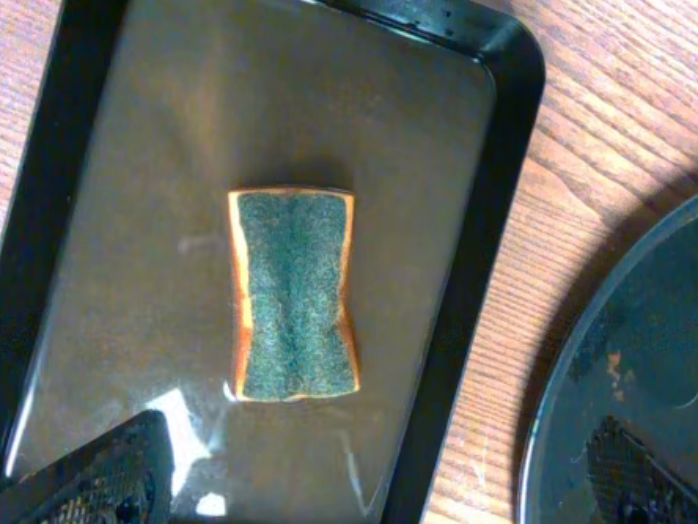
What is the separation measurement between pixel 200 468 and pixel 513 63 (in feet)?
0.780

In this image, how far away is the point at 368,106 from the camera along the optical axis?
0.242 metres

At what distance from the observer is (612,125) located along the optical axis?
0.262m

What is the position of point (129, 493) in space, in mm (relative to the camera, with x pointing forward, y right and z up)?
(83, -35, -37)

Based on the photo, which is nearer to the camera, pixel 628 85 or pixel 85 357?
pixel 85 357

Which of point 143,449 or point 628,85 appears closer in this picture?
point 143,449

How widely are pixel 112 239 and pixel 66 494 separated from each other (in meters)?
0.182

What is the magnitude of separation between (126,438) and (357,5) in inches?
8.42

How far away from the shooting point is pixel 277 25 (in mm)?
234

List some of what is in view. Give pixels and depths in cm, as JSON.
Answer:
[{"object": "sponge", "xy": [294, 295], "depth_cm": 22.5}]

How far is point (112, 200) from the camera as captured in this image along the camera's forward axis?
0.756 feet

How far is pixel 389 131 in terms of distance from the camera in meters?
0.244

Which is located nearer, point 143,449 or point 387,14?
point 143,449

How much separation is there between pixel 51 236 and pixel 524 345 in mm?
228

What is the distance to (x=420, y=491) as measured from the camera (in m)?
0.230

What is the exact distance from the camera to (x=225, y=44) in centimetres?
23.2

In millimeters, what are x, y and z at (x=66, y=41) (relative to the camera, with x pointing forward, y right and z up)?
(193, -104, 81)

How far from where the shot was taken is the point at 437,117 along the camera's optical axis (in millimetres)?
246
